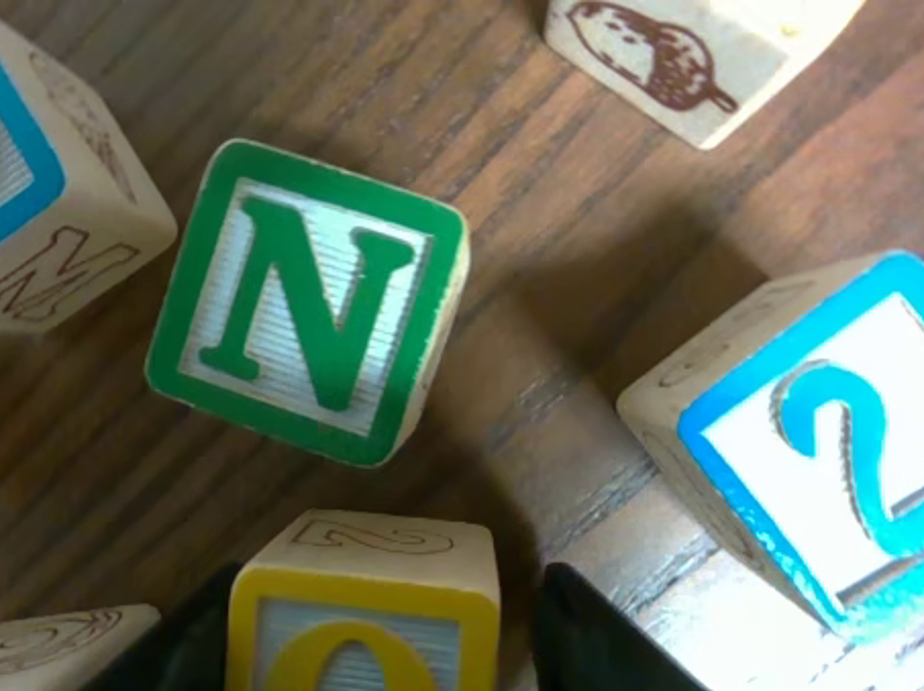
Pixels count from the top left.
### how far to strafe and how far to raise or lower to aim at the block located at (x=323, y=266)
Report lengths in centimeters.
left by 0.6; up by 5.1

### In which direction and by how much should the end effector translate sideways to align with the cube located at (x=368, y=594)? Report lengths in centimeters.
left by 0.1

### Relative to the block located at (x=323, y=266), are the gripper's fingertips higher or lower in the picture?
lower

